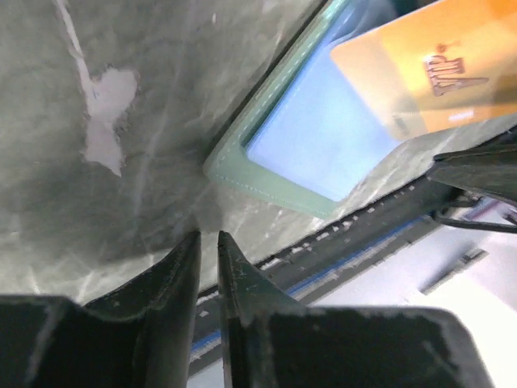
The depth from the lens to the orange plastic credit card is 11 cm.
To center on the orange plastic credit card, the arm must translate right.
